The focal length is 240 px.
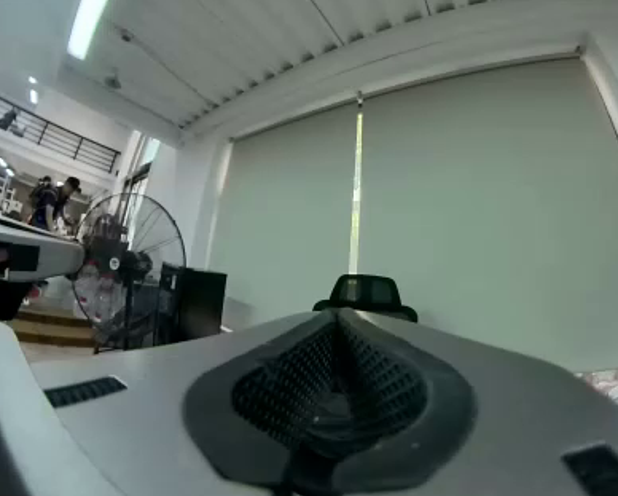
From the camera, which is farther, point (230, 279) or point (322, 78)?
point (230, 279)

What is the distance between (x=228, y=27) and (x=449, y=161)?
2.187 metres

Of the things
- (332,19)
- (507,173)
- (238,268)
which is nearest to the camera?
(507,173)

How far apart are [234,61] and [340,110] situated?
1.233 m

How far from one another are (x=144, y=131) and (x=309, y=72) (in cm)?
275.3

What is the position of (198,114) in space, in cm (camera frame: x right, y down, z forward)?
(-164.5, -182.7, 296.4)

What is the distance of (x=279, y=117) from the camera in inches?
92.00

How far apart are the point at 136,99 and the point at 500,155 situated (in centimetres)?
424.4

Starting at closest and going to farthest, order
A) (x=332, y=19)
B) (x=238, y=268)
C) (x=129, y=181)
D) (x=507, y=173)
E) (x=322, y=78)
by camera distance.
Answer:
(x=507, y=173)
(x=332, y=19)
(x=322, y=78)
(x=238, y=268)
(x=129, y=181)

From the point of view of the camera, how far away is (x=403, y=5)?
113.8 cm

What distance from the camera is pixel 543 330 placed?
3.268 feet

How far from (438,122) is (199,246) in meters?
2.775

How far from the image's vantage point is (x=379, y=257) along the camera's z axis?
64.20 inches

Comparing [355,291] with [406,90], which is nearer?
[355,291]

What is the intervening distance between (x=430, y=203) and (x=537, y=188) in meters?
0.689

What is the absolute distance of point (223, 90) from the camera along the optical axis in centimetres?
242.4

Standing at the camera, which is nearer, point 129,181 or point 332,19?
point 332,19

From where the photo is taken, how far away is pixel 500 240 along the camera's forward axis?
1.176 metres

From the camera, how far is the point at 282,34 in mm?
1578

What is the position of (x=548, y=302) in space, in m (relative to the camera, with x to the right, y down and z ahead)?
(1.303, 0.387, 0.993)

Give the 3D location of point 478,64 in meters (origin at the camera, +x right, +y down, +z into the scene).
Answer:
(1.261, -1.308, 1.179)

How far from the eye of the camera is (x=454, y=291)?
52.12 inches

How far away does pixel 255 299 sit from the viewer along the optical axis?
7.529 feet
